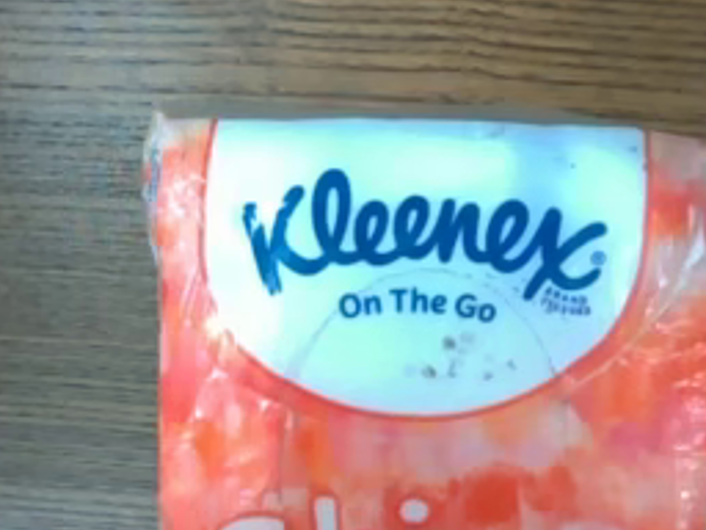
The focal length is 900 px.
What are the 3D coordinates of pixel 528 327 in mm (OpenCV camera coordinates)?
(14, 5, 70)

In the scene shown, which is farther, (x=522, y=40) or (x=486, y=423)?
(x=522, y=40)

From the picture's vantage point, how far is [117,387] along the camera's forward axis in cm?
20.2

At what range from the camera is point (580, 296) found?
0.069 meters

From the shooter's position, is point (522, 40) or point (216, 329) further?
point (522, 40)

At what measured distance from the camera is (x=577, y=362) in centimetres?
6.9

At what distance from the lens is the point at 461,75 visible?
0.182 meters

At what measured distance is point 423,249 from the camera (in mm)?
70

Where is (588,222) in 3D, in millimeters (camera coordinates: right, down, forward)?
(18, -3, 69)

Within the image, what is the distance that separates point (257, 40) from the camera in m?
0.189

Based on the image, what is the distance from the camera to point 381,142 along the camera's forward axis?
0.071 meters

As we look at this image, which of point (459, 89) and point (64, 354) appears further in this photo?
point (64, 354)

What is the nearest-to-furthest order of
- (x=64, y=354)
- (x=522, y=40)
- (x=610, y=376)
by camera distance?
(x=610, y=376)
(x=522, y=40)
(x=64, y=354)

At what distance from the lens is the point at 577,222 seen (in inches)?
2.71

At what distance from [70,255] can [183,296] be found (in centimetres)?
13.6

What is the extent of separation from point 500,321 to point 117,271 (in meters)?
0.144

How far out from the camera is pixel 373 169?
0.071 metres

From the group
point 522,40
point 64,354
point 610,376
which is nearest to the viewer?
point 610,376

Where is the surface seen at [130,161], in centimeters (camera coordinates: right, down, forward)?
(-4.7, -2.2, 19.7)

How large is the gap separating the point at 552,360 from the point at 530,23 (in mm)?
124
